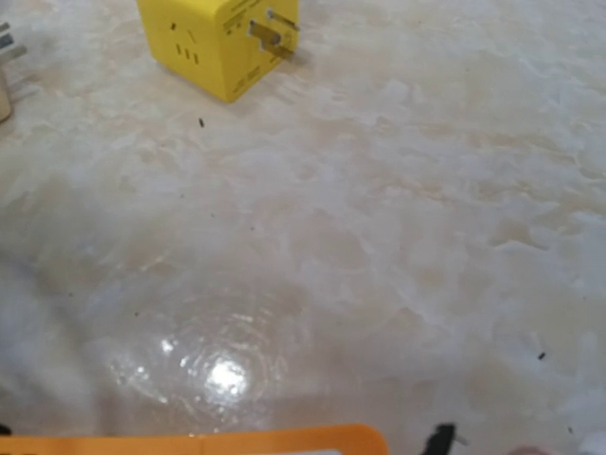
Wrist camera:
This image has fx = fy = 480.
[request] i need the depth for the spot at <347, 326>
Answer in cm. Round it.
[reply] The spot at <347, 326> sits about 19 centimetres away.
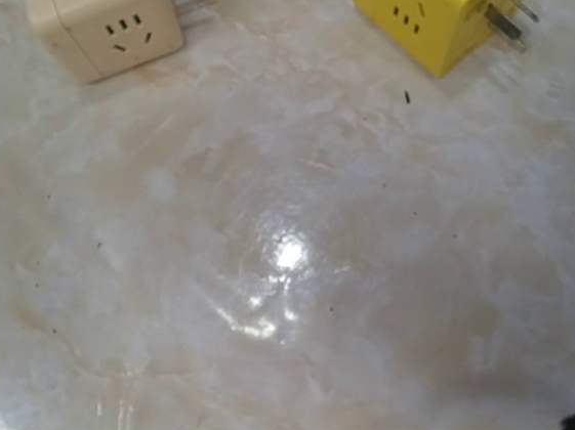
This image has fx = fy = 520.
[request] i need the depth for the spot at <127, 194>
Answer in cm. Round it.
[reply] The spot at <127, 194> sits about 23 centimetres away.
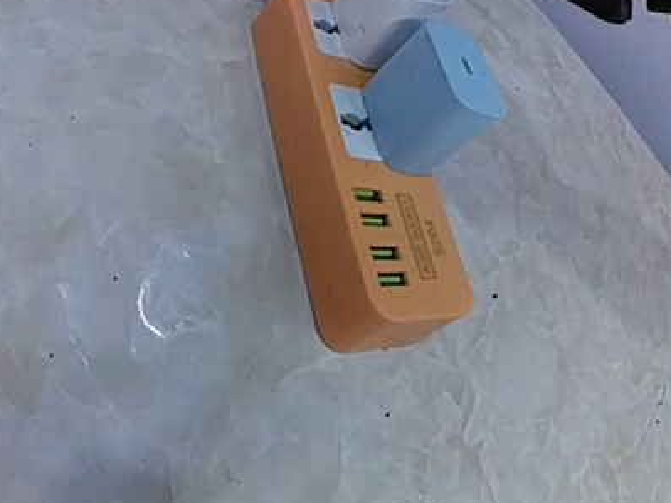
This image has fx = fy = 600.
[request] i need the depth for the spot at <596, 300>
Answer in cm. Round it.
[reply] The spot at <596, 300> sits about 32 centimetres away.
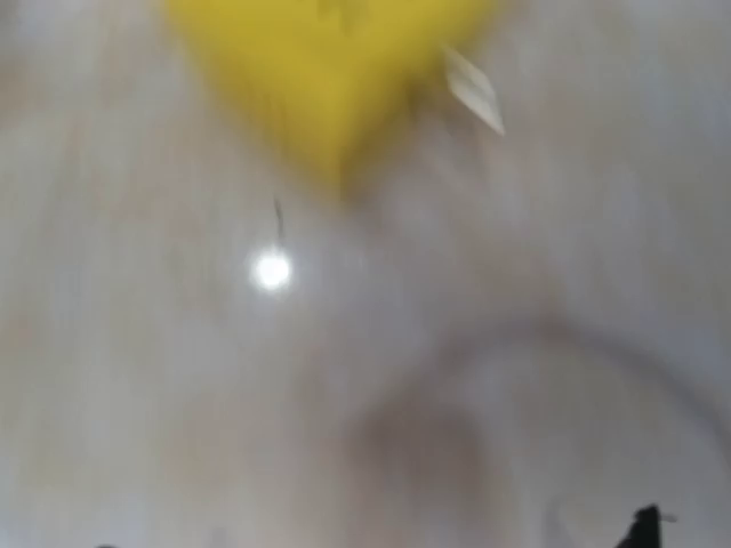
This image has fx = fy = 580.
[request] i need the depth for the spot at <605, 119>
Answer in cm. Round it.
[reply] The spot at <605, 119> sits about 17 centimetres away.
